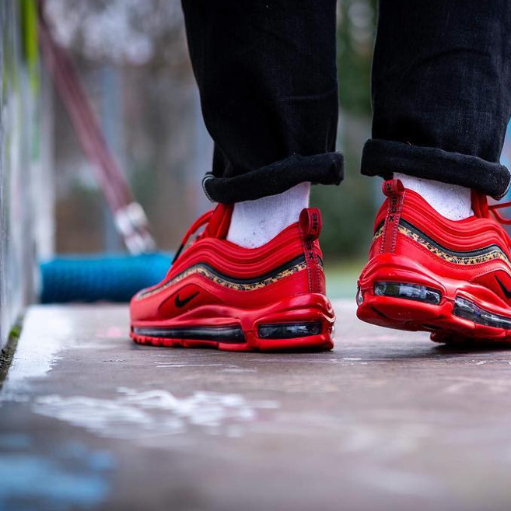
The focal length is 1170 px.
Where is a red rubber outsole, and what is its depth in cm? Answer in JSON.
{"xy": [245, 346], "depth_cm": 111.6}
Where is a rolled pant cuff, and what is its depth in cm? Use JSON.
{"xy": [435, 166], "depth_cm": 106.9}
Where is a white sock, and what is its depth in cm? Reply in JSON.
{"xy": [267, 216], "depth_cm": 114.9}
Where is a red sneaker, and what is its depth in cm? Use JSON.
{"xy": [240, 292], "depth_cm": 113.5}
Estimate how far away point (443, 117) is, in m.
1.071
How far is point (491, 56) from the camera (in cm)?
108.0
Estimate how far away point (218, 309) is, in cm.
114.4
